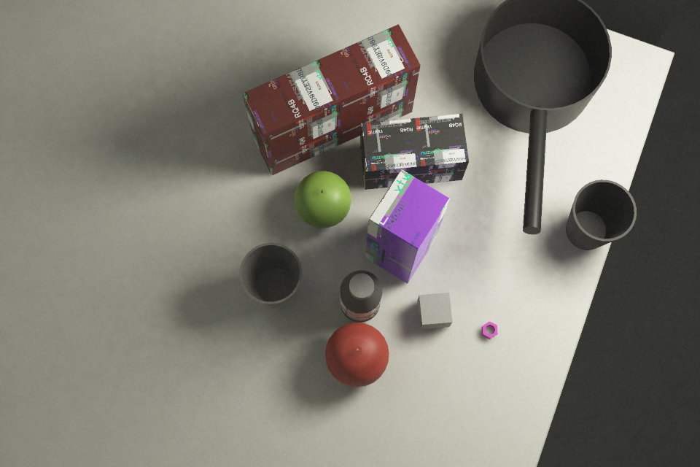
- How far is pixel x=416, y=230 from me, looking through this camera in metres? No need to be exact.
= 1.2
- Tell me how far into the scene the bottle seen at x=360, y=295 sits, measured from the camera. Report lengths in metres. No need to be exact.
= 1.2
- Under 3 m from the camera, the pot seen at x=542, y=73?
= Yes
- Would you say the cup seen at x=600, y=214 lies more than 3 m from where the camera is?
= No
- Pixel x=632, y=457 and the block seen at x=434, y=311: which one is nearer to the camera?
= block seen at x=434, y=311
